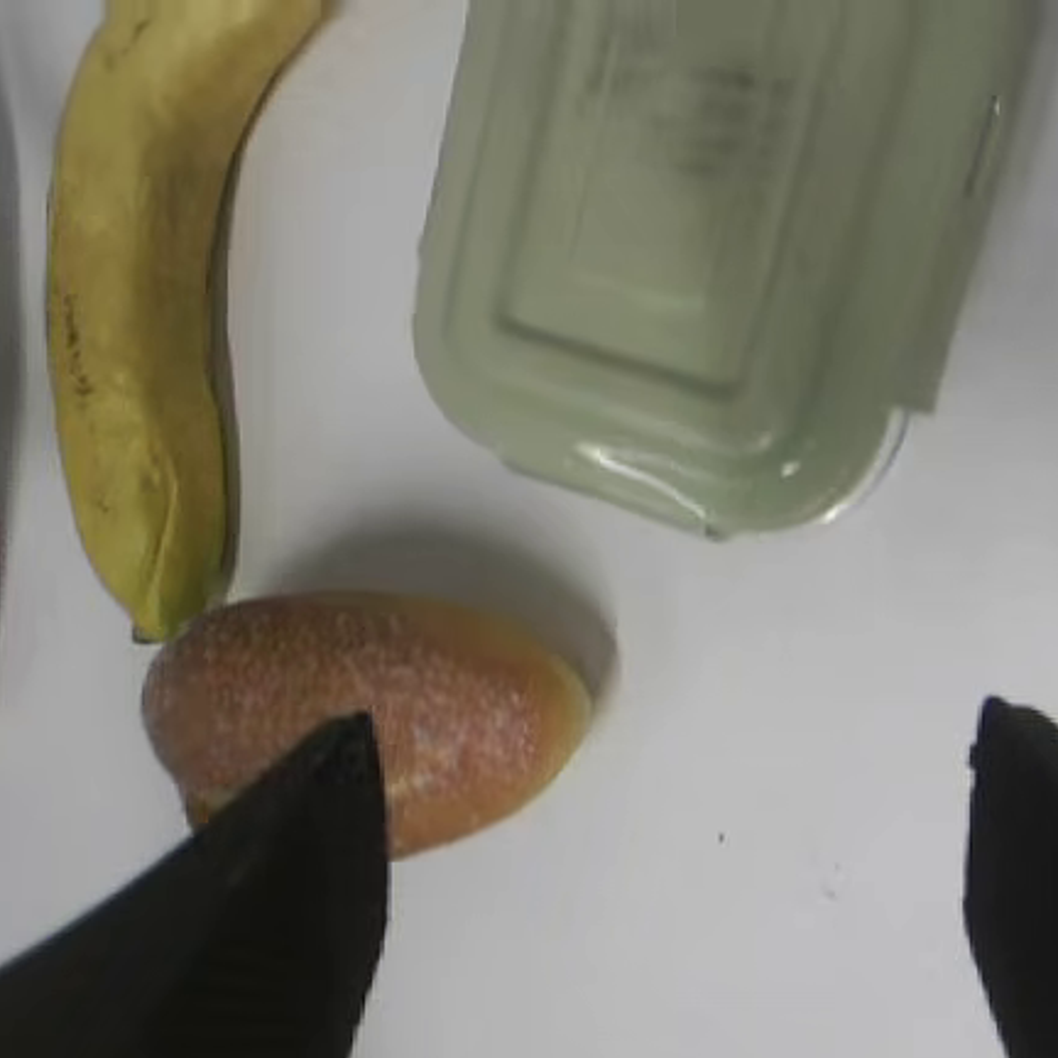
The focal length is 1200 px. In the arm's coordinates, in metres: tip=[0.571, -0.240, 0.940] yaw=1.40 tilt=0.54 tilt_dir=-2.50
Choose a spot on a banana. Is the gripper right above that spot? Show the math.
Banana: at (175, 74)
Spot straight below the gripper: (933, 622)
Offset right in the picture ≈ -0.176 m
Offset up in the picture ≈ 0.128 m
Picture right, in the arm's axes = (cos(yaw), sin(yaw)) = (cos(1.40), sin(1.40)) = (0.170, 0.985)
Picture up, in the arm's axes = (-sin(yaw), cos(yaw)) = (-0.985, 0.170)
Move = offset right × picture right + offset up × picture up = -0.176 × (0.170, 0.985) + 0.128 × (-0.985, 0.170) = (-0.156, -0.152) m
New position = tip + move = (0.571, -0.240) + (-0.156, -0.152) = (0.415, -0.392) m
Length of the move = √((-0.156)² + (-0.152)²) = 0.218 m
Lined up (within 0.02 m)? 0.218 ≥ 0.02, so no
